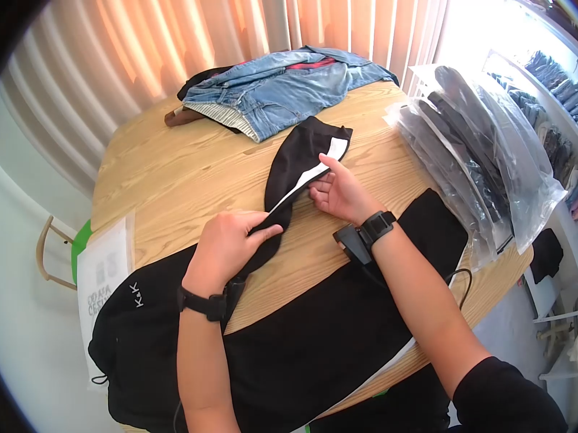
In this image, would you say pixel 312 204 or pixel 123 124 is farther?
pixel 123 124

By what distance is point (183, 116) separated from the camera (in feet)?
2.025

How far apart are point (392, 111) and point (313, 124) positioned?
0.207 m

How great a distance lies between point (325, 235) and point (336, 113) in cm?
36.5

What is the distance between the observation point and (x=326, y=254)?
381 mm

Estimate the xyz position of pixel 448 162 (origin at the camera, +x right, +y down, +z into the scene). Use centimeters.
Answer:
(30.5, -10.9, 34.0)

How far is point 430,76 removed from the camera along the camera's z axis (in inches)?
12.18

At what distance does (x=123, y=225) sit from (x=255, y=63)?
0.640 meters

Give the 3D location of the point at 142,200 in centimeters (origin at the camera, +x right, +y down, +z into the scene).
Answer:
(-39.5, -4.5, 50.4)

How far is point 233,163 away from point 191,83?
0.387 meters

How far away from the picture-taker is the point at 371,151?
18.85 inches

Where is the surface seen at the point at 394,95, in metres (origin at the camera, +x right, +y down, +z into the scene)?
(0.342, -0.409, 0.601)

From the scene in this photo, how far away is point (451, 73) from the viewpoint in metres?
0.263

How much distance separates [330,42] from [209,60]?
61.6 centimetres

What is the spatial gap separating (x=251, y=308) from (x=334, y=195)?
254mm

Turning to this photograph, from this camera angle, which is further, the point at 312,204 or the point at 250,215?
the point at 312,204

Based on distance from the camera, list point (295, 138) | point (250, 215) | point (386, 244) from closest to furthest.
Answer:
point (250, 215)
point (386, 244)
point (295, 138)

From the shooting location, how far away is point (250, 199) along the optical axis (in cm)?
45.8

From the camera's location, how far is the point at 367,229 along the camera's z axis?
33.0 cm

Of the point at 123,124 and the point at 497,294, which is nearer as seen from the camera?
the point at 497,294

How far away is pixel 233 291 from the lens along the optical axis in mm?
298

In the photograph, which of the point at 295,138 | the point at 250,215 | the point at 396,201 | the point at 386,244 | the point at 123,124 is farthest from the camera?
the point at 123,124

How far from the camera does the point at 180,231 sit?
44.2 cm
